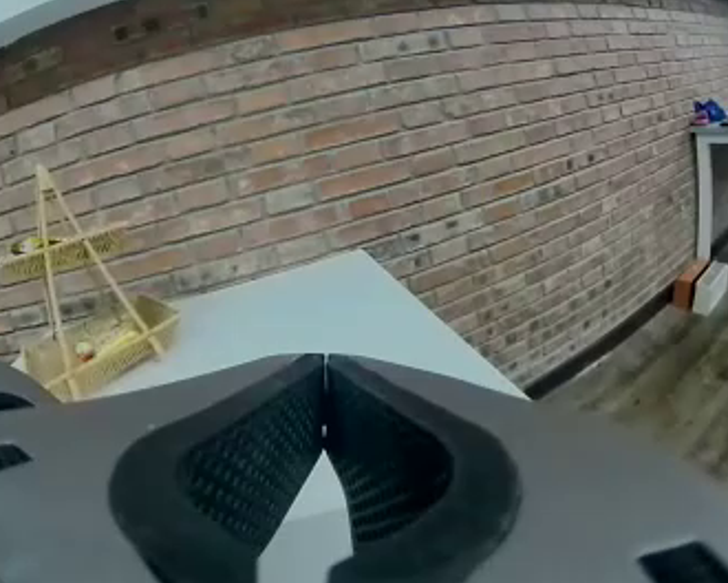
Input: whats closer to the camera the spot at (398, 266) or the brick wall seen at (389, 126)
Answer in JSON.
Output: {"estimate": "brick wall seen at (389, 126)"}
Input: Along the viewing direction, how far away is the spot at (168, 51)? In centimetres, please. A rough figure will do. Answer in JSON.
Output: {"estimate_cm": 52}
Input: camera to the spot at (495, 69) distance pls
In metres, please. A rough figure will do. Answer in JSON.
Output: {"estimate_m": 0.74}
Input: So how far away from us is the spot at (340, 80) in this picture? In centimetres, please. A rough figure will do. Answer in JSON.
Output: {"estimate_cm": 65}
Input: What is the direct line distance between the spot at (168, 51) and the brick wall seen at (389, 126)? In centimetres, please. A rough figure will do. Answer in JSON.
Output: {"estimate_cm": 54}
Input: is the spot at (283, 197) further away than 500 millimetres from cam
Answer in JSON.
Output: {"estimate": true}
